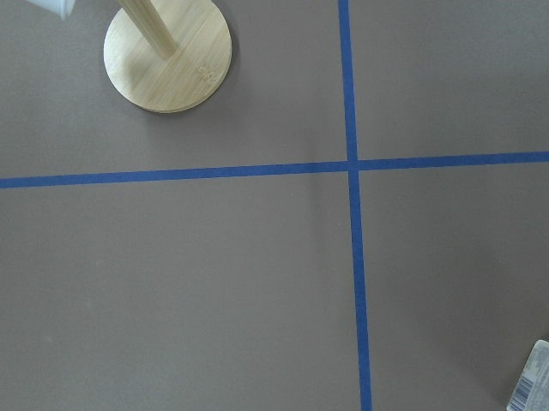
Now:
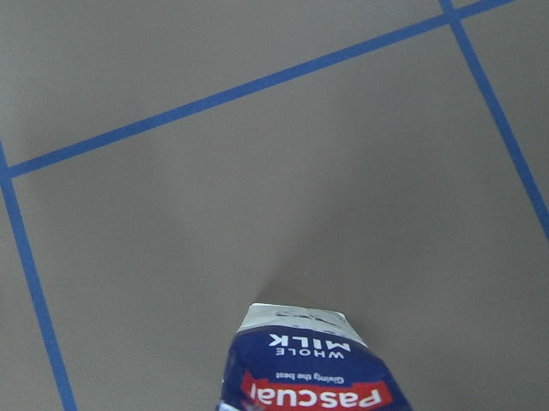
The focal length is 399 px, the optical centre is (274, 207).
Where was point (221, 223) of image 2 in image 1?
[529, 263]
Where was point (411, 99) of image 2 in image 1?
out of view
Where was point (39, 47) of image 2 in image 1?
[407, 63]
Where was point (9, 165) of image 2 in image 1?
[359, 159]
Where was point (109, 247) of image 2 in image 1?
[428, 254]
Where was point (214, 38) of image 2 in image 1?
out of view
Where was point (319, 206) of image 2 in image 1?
out of view
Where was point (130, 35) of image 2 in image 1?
[491, 77]
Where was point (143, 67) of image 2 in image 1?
[496, 108]
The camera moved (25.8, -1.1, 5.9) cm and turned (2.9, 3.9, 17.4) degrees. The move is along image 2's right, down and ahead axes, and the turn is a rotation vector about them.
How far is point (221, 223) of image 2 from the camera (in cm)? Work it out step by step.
Same point in image 1: (529, 263)
Lens distortion: small
With the camera's turn undone = (529, 263) rotated by (-2.9, -3.9, -17.4) degrees = (501, 209)
Shift in x = 501 - 221 = 280 px
Pixels from centre = 501 - 274 = 227 px
Depth = (focal length * move right - pixels from centre * move ahead) / shift = (399 * 25.8 - 227 * 5.9) / 280 = (10294.2 - 1339.3) / 280 = 8954.9 / 280 = 32.0 cm
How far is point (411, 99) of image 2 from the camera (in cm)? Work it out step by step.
Same point in image 1: out of view, so can't triangulate
Estimated depth ≈ 32.7 cm
